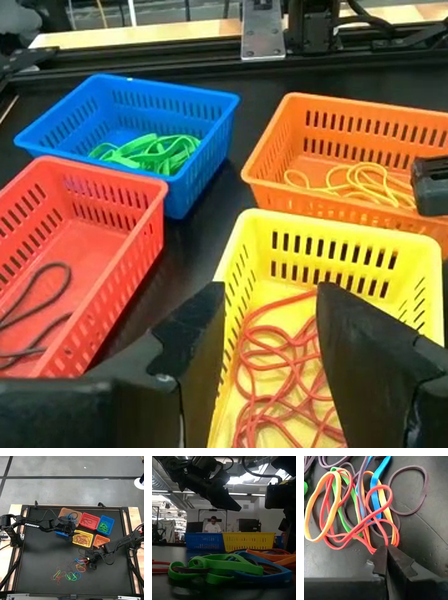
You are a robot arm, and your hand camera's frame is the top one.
Checking alignment with the yellow basket at column 359, row 258: does the arm go left or right?
=> right
Say the move that gets the fingers lined up with the blue basket at column 135, row 131.
=> left by 11.3 centimeters, up by 1.0 centimeters
How far must the jaws travel forward to reach the level of the blue basket at column 135, row 131?
=> 30.9 centimeters
how far to the red basket at column 10, row 274 from the fingertips
=> 24.8 centimeters
What left-right shift would put the TCP in line with the orange basket at column 371, row 157?
=> right by 9.8 centimeters
How far ahead of the fingertips, along the gripper's axis, is the yellow basket at column 359, row 258?
=> 12.3 centimeters
